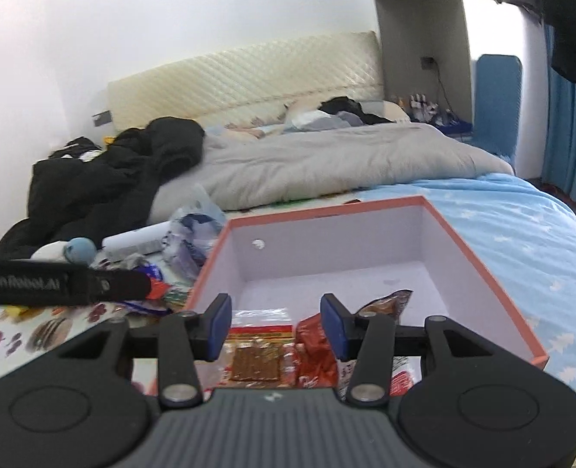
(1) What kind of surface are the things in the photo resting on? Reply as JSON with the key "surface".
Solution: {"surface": "patterned fabric"}
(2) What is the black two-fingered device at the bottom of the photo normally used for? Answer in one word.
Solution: Gripping
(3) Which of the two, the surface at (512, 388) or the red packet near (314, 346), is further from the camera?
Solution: The red packet near (314, 346)
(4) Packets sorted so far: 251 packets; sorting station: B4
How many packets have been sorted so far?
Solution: So far, 251 packets have been sorted.
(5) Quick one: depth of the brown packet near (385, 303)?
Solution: 0.345 meters
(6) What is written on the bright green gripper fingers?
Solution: The gripper fingers are black, not green.
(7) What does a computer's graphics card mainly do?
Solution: It produces images for the display.
